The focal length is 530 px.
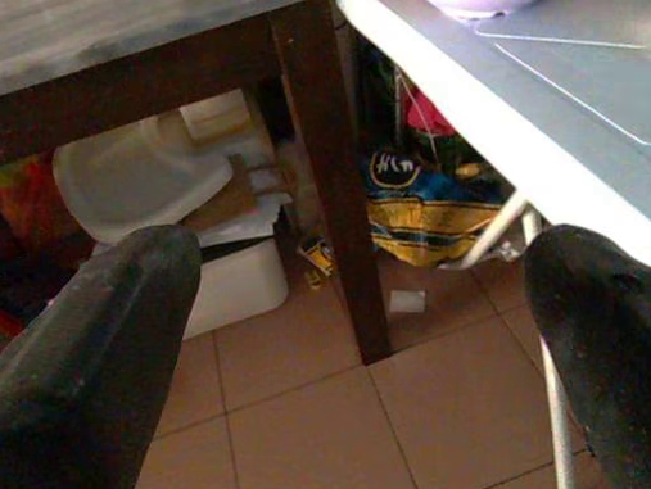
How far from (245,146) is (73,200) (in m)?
0.34

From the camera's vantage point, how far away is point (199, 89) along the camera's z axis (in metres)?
0.53

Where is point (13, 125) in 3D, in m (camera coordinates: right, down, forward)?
(-0.299, -0.115, 0.499)

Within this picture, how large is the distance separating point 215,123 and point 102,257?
1.03 metres

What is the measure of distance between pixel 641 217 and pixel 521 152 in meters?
0.08

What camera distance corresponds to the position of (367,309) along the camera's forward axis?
862 mm

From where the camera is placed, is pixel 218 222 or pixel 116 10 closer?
pixel 116 10

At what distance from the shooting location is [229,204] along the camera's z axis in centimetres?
95.8

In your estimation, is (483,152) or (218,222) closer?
(483,152)

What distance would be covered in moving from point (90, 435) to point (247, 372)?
0.98 metres

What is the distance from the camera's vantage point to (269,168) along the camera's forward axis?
39.66 inches

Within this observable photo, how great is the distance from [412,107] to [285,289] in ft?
1.45

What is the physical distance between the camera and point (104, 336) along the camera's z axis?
0.07 m

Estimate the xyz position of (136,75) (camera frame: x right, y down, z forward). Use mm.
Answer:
(-178, -160, 490)

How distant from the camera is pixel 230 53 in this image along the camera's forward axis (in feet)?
1.64

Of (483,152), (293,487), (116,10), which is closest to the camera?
(483,152)

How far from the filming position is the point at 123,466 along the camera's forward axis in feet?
0.23

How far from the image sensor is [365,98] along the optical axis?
3.534 ft

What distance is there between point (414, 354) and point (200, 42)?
2.223 ft

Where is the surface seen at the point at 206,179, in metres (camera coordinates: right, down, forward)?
(-0.222, -0.122, 0.974)

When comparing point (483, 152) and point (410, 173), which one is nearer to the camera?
point (483, 152)

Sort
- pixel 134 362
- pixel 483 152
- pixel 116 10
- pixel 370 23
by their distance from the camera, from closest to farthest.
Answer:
pixel 134 362, pixel 483 152, pixel 370 23, pixel 116 10

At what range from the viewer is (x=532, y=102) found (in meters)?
0.26
